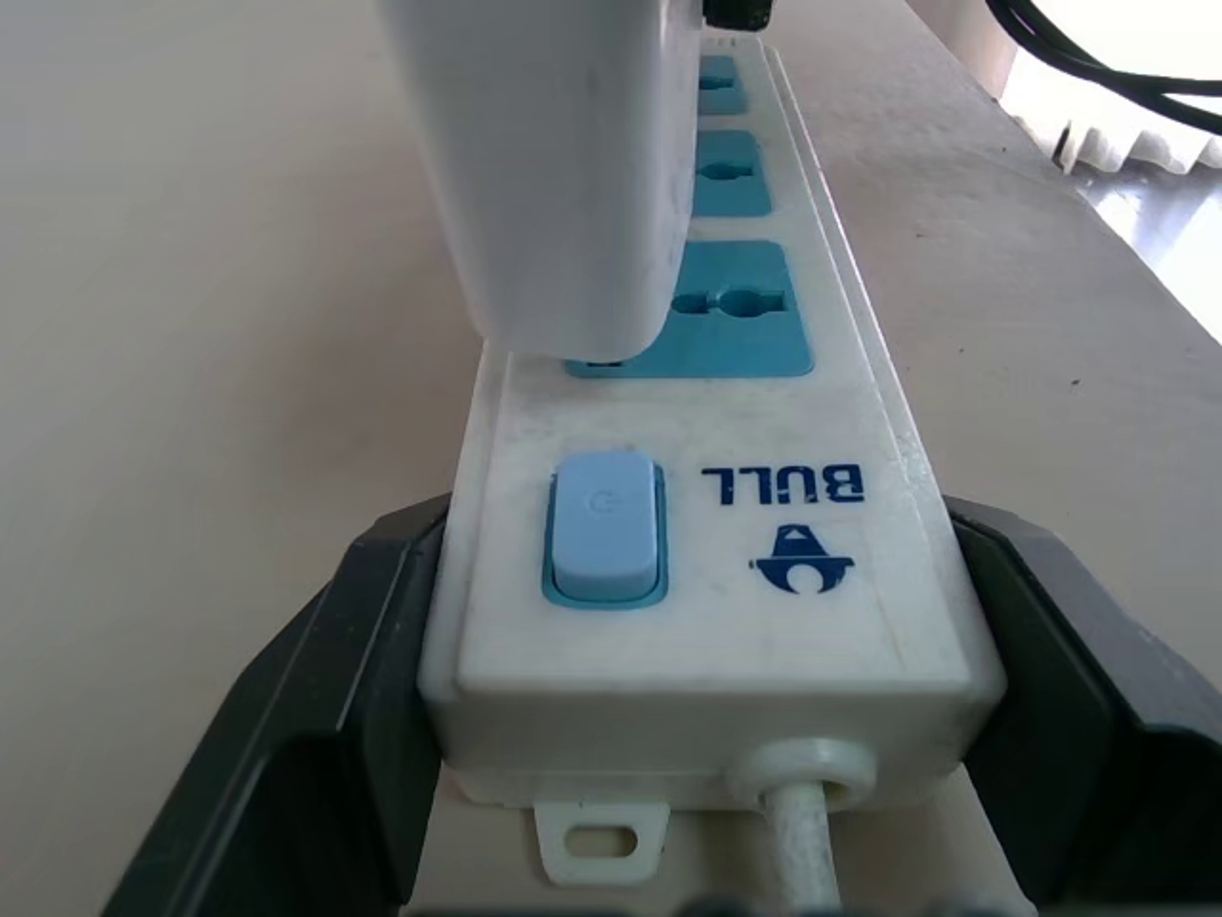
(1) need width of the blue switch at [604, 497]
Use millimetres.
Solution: Around 11 mm across.
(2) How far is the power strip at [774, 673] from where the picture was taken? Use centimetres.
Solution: 7.2 cm.
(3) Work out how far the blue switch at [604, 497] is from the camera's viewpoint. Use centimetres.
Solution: 8.3 cm or so.
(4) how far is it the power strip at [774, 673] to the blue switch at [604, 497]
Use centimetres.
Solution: roughly 2.6 cm
